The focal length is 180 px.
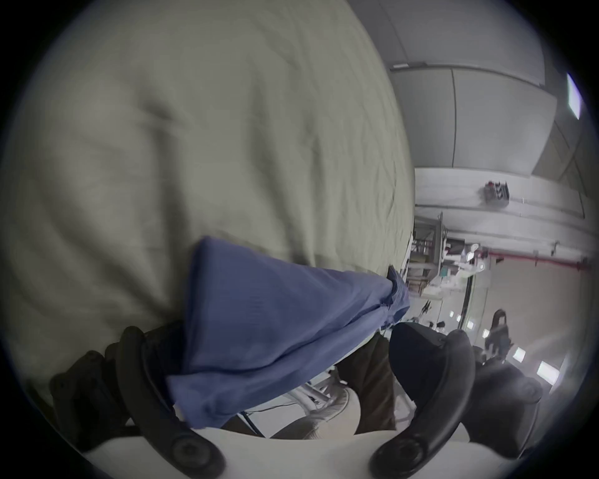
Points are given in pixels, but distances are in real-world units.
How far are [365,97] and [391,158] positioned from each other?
0.614 feet

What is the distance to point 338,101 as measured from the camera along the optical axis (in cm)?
14.0

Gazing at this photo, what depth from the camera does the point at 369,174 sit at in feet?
0.731

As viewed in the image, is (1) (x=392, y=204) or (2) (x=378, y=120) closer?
(2) (x=378, y=120)

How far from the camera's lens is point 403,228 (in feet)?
1.804

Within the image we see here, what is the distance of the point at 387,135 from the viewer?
0.999 ft

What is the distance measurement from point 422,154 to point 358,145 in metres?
1.861

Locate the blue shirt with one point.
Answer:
(275, 327)

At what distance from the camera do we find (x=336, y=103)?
0.452ft

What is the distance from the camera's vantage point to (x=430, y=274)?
182.2 cm

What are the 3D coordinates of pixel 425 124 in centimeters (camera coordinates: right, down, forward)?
(107.0, -98.5, 103.9)

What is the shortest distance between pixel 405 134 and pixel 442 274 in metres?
2.281

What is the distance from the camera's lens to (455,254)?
79.20 inches

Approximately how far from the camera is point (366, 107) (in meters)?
0.196

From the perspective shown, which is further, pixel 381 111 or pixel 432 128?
pixel 432 128

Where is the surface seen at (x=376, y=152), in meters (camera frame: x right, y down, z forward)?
(0.124, -0.141, 0.245)

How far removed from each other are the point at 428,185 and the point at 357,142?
2.666m

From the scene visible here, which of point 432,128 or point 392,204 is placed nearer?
point 392,204
